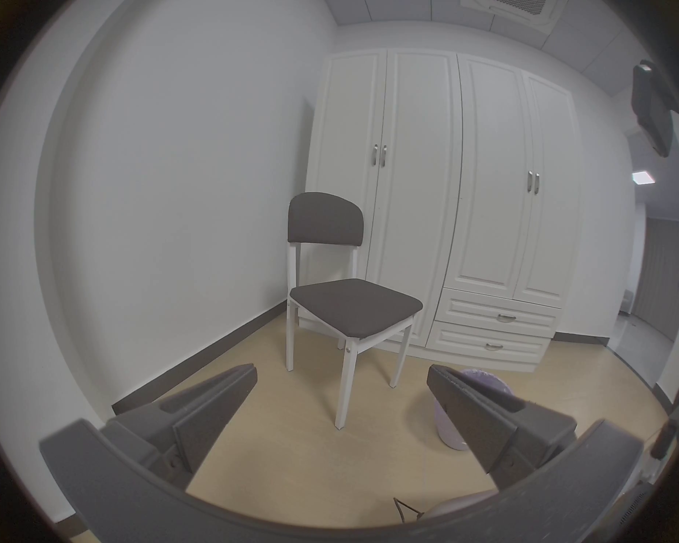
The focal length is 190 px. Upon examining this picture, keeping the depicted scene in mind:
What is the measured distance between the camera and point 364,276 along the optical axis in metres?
1.00

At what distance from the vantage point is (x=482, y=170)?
2.312ft

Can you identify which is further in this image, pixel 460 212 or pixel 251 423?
pixel 460 212

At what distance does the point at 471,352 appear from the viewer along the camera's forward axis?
88.6 cm

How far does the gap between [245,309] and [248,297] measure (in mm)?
70

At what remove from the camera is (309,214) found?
69.3cm

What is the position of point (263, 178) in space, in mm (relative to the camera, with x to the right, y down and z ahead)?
(-423, -521, 957)

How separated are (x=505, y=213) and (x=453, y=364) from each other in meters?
0.86

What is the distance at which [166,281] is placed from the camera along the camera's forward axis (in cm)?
55.9

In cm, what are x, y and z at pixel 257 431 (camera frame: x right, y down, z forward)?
(-28.5, 55.1, 49.8)

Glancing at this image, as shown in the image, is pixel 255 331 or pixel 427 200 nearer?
pixel 427 200

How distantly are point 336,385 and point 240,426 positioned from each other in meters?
0.43

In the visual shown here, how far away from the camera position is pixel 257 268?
105.8cm

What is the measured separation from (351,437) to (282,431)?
242 mm

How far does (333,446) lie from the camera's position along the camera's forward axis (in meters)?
0.49

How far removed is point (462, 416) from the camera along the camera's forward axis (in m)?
0.06

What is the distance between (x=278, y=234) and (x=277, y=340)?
26.21 inches

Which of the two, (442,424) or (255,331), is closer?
(442,424)

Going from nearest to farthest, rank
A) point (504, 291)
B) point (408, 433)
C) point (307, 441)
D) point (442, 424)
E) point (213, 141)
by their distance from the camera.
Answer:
point (442, 424), point (307, 441), point (408, 433), point (213, 141), point (504, 291)

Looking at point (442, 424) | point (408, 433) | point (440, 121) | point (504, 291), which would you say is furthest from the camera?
point (504, 291)

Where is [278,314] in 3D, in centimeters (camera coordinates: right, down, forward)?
(-45.0, 31.1, 133.8)

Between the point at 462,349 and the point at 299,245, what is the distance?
1.12 meters

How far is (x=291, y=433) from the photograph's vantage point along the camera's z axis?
51.9 cm
